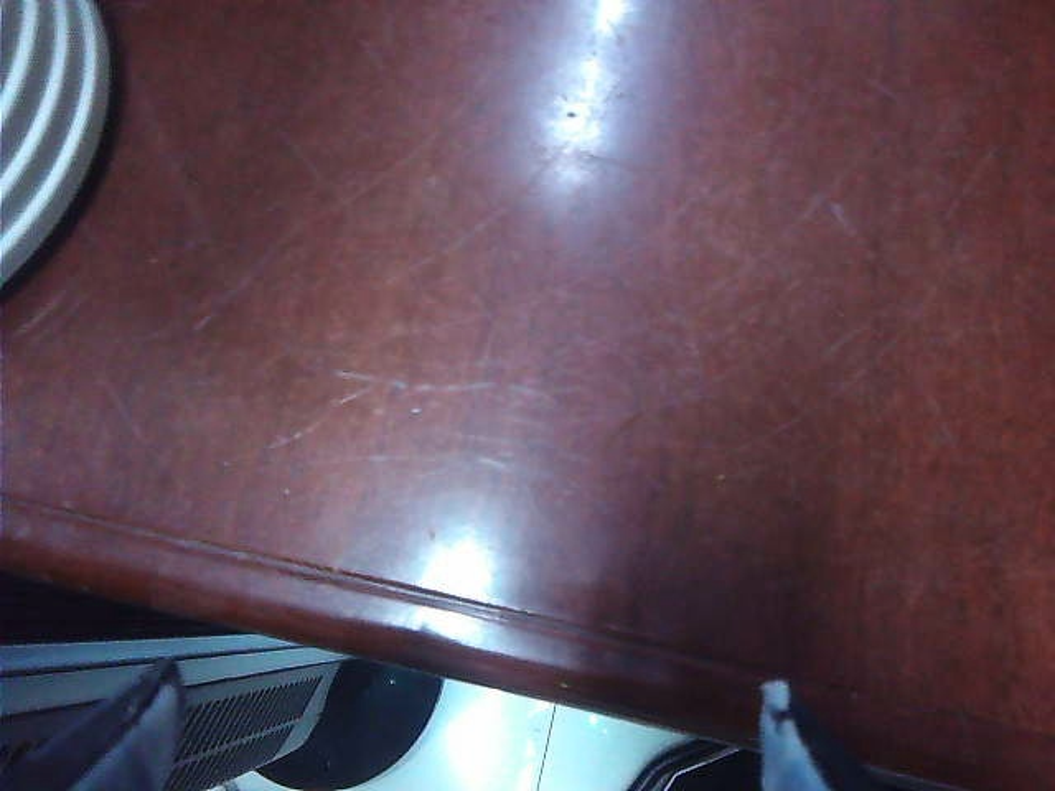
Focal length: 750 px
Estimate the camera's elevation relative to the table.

194 mm

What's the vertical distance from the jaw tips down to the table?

93 mm

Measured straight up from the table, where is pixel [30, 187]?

20 mm

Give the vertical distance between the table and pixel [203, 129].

0 mm

